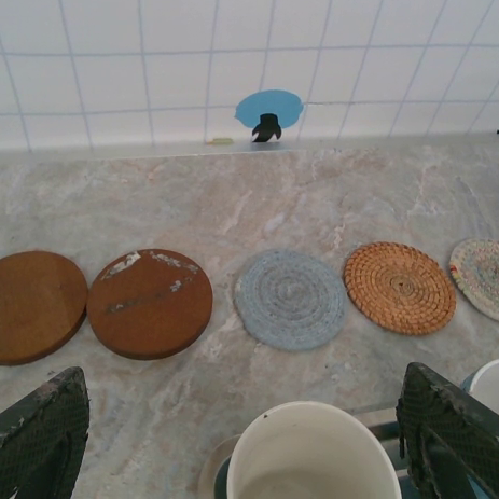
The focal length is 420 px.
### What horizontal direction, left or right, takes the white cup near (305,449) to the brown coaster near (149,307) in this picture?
Left

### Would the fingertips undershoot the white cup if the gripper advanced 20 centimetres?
No

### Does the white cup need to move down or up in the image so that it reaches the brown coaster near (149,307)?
Up

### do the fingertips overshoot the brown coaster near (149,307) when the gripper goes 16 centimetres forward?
No

